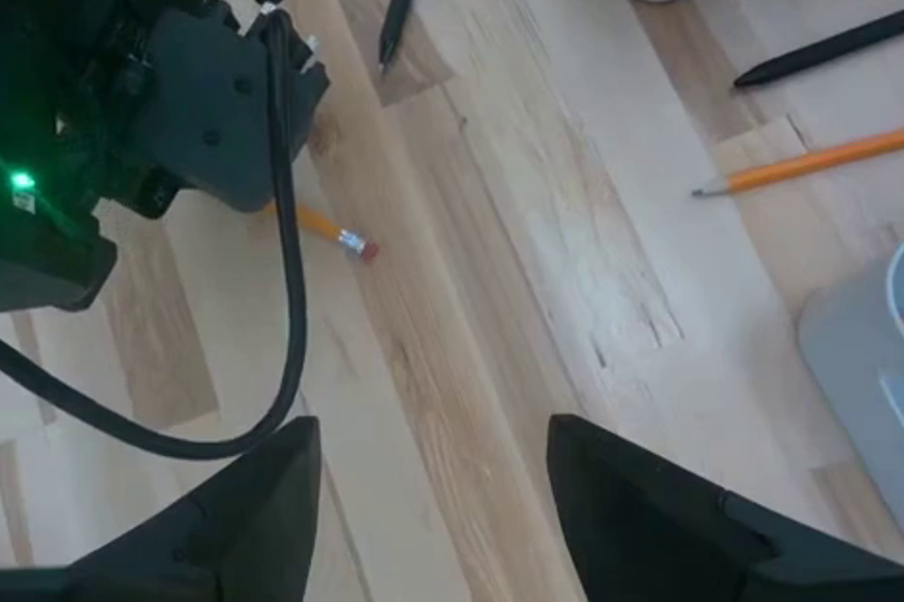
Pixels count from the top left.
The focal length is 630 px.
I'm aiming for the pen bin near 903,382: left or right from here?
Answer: Right
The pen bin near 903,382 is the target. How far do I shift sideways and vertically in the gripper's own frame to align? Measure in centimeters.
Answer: Right 16.4 cm, then down 3.2 cm
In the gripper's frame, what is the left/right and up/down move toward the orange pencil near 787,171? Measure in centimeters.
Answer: Right 17.4 cm, then up 2.5 cm
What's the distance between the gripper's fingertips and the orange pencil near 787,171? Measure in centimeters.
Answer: 25.8 cm
